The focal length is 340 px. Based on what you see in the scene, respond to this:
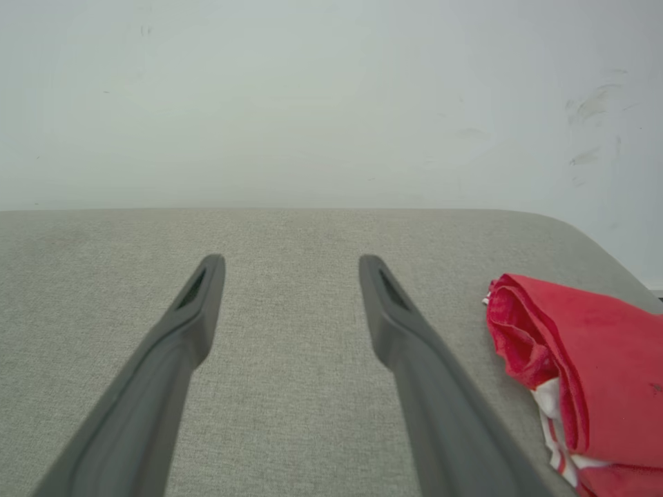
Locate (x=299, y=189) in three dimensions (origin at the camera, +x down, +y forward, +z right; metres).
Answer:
(-0.116, 0.658, -0.064)

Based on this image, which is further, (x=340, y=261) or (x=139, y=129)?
(x=139, y=129)

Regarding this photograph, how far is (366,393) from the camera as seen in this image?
252mm

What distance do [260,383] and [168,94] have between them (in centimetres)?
53.4

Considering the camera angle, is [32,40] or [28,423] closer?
[28,423]

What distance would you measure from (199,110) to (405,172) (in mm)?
391

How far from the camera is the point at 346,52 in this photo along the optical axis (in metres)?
0.531

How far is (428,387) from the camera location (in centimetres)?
6.9

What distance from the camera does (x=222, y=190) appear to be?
2.155 ft

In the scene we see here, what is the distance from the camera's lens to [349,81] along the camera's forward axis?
55.4 centimetres

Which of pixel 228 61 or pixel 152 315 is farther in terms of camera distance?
pixel 228 61

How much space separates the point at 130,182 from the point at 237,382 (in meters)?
0.576

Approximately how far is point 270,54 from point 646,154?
2.190ft

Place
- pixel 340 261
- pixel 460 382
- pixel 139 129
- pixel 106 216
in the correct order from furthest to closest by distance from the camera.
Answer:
1. pixel 139 129
2. pixel 106 216
3. pixel 340 261
4. pixel 460 382

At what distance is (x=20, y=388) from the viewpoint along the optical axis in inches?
9.12

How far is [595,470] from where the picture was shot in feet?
0.674

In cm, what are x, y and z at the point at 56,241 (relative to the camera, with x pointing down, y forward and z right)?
(-1.0, 40.5, -37.0)

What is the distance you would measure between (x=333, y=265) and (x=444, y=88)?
1.262ft

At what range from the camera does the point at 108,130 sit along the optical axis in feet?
1.919

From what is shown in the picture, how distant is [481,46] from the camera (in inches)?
21.07

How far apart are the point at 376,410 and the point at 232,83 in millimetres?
537

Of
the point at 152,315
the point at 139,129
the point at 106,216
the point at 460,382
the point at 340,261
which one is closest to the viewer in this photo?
the point at 460,382

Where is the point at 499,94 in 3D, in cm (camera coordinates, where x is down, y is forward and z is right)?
(-25.0, 57.4, 27.1)
